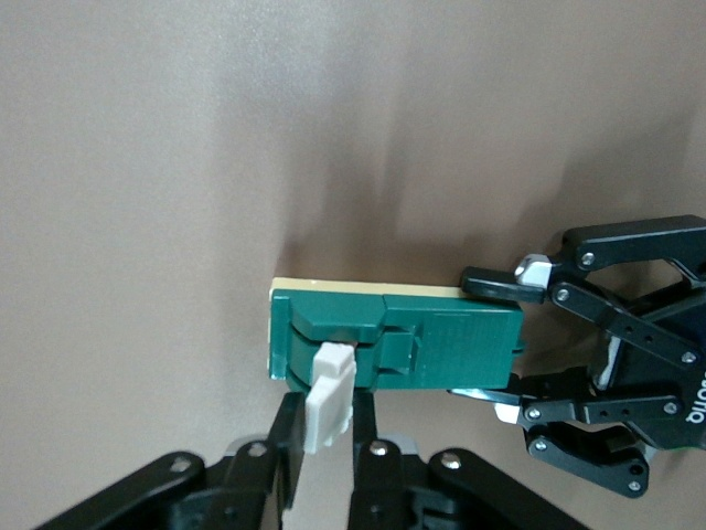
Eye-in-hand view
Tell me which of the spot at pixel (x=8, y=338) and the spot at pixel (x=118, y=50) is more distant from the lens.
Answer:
The spot at pixel (x=8, y=338), I'd say.
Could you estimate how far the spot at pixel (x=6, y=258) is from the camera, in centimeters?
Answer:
It's 19.9 cm away.
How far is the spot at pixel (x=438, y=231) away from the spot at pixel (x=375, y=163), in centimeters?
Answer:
I get 4.7 cm.
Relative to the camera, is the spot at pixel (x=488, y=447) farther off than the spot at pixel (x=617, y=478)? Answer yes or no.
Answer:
Yes
